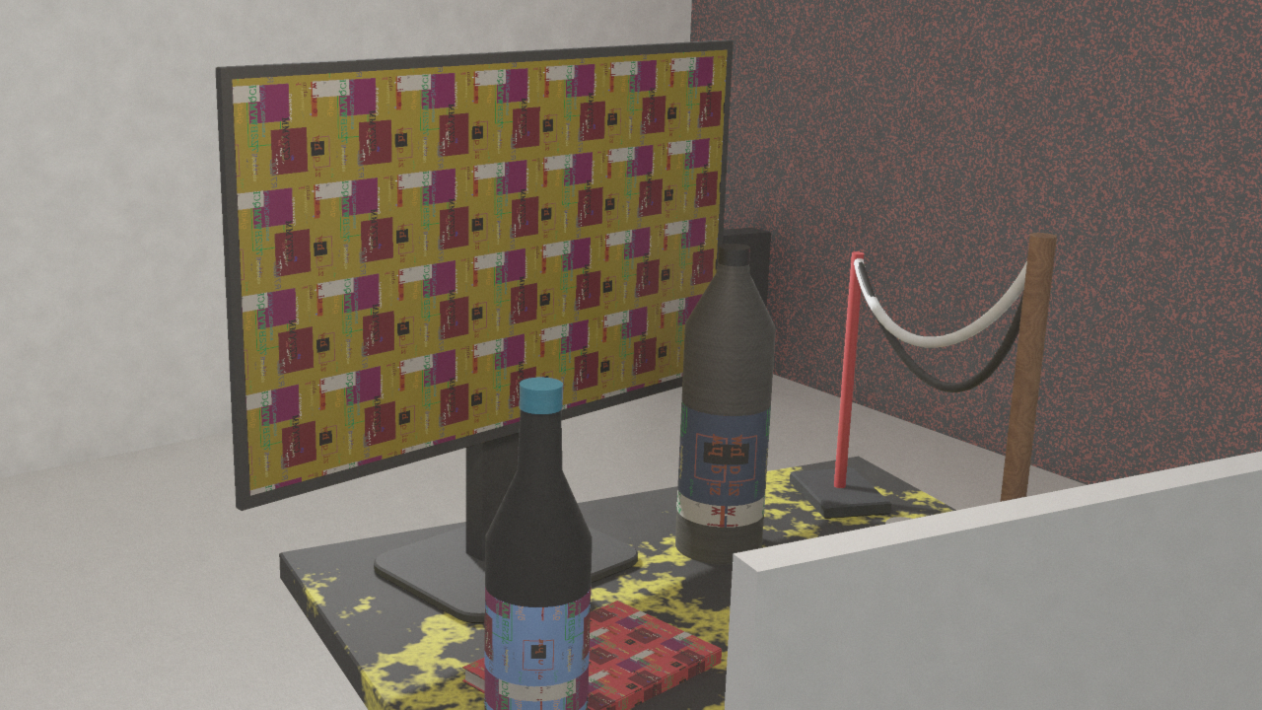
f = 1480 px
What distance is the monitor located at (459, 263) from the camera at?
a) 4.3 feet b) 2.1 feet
a
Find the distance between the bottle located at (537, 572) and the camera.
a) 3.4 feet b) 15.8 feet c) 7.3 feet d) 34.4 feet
a
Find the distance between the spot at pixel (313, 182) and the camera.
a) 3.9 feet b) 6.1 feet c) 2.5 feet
a
